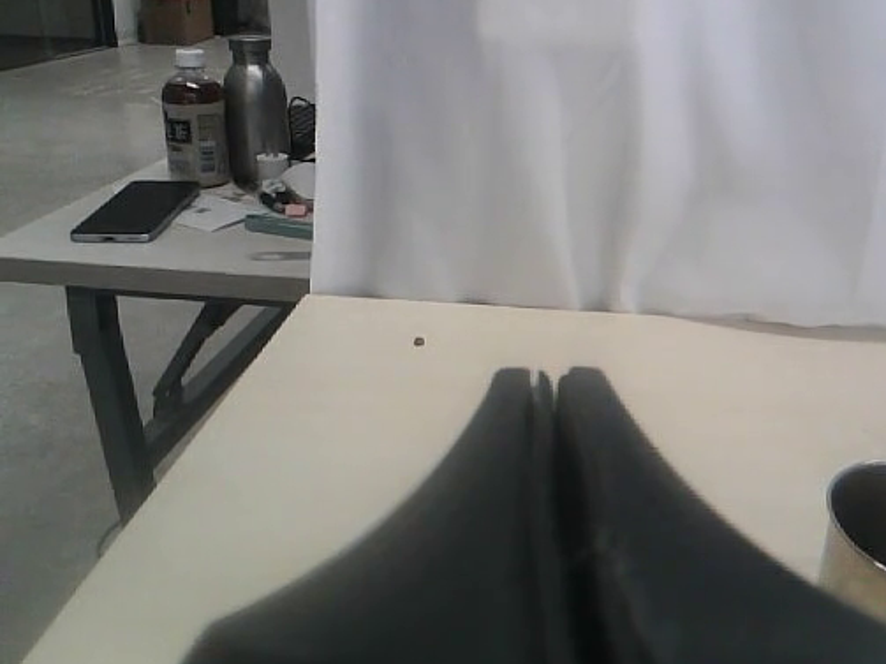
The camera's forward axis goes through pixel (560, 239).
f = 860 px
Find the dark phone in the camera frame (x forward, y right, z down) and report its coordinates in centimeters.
(91.9, -44.4, -2.7)
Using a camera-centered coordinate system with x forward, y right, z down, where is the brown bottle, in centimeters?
(102.2, -42.8, -12.9)
